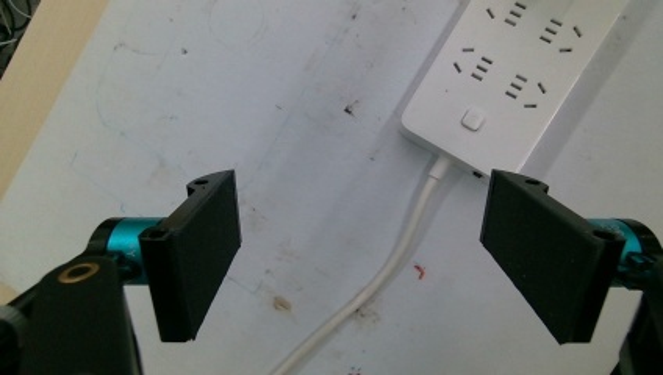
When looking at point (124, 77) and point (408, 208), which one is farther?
point (124, 77)

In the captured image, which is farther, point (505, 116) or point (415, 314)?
point (415, 314)

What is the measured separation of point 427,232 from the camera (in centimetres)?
25.8

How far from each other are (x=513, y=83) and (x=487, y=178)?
0.214 feet

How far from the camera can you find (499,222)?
108 millimetres

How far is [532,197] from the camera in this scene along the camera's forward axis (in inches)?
3.48

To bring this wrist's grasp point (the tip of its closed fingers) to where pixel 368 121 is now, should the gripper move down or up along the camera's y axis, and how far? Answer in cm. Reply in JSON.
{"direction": "up", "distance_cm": 6.0}

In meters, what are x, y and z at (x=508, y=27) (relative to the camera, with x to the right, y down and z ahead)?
(0.119, -0.107, 0.226)

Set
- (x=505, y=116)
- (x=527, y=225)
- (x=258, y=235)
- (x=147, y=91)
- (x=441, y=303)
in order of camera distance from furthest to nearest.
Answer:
1. (x=147, y=91)
2. (x=258, y=235)
3. (x=441, y=303)
4. (x=505, y=116)
5. (x=527, y=225)

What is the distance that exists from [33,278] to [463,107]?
15.72 inches

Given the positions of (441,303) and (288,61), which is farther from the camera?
(288,61)

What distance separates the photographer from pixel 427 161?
0.851 ft

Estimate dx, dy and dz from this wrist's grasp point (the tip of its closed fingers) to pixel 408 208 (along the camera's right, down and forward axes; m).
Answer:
(0.050, 0.009, 0.147)

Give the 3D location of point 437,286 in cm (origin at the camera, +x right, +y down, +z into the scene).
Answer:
(7.9, 7.5, 25.6)

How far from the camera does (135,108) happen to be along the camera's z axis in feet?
0.987

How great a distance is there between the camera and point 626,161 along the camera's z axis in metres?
0.238

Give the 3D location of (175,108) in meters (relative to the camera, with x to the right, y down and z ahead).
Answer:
(-0.136, -0.069, 0.294)

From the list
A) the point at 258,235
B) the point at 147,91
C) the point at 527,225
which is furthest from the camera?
the point at 147,91

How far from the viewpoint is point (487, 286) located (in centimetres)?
25.0

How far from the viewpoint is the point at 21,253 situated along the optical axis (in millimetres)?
315

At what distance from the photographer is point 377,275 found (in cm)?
26.0

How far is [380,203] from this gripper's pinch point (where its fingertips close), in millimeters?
153

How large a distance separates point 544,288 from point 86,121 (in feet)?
1.205

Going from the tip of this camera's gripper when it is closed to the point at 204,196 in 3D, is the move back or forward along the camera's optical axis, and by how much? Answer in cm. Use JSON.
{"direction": "back", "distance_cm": 2.4}

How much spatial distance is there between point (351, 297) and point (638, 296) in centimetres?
20.1

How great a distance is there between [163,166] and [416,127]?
0.215 meters

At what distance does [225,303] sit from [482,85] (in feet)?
0.844
